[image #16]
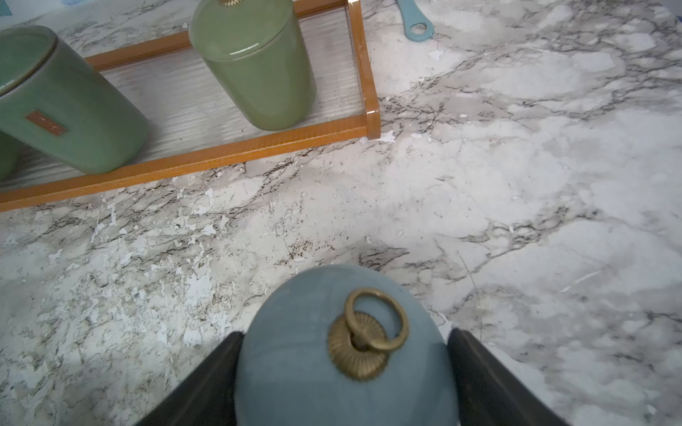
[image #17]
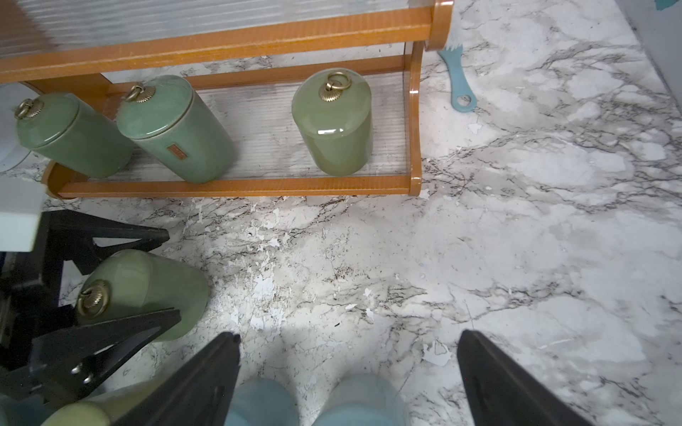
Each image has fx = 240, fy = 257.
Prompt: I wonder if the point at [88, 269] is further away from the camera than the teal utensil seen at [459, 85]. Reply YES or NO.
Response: NO.

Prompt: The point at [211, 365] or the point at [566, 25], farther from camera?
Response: The point at [566, 25].

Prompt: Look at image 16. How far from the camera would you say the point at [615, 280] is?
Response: About 161 mm.

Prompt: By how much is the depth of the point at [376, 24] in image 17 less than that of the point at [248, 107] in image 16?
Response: 40 mm.

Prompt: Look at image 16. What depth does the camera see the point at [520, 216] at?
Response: About 184 mm.

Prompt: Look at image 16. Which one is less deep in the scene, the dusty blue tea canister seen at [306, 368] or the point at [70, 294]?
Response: The dusty blue tea canister seen at [306, 368].

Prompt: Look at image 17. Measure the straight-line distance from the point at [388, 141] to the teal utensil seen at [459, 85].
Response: About 124 mm.

